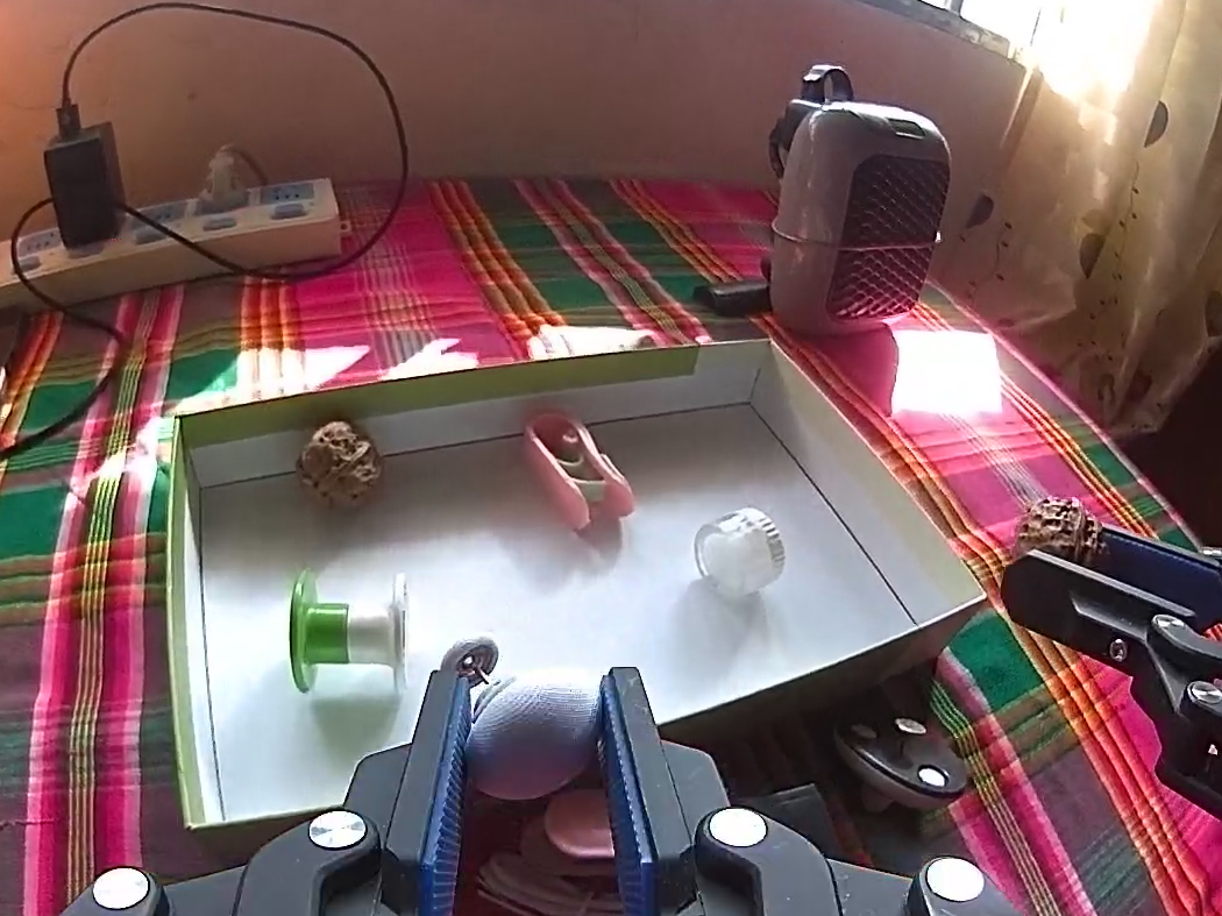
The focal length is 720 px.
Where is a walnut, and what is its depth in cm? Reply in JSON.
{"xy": [340, 466], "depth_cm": 22.8}
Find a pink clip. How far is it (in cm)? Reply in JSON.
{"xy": [578, 481], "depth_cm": 25.1}
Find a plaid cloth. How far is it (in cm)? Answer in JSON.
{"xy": [22, 738], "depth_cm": 17.2}
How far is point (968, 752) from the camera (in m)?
0.197
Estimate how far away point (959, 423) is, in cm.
33.6
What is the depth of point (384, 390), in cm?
24.7
